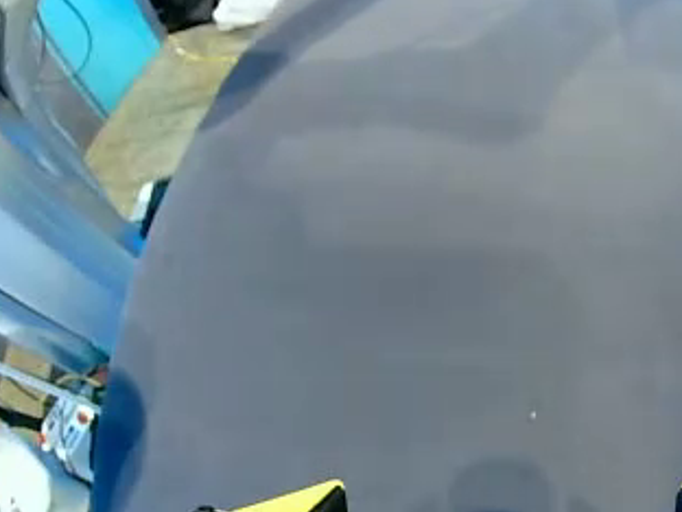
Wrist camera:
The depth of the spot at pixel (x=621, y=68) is 40.2 centimetres.
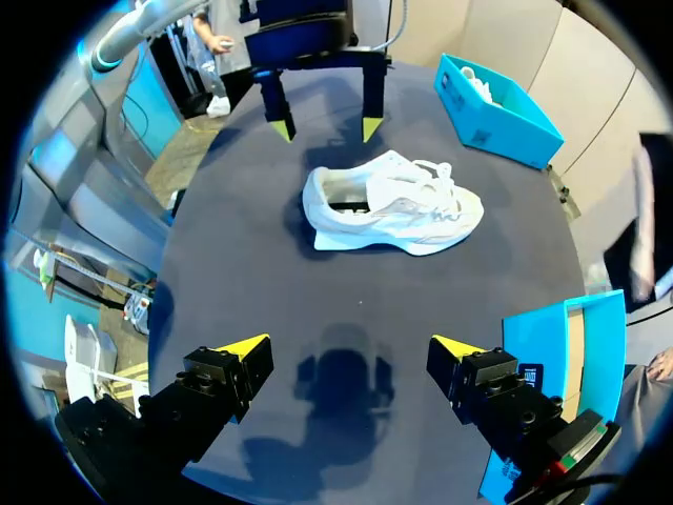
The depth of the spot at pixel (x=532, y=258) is 34.3 centimetres.
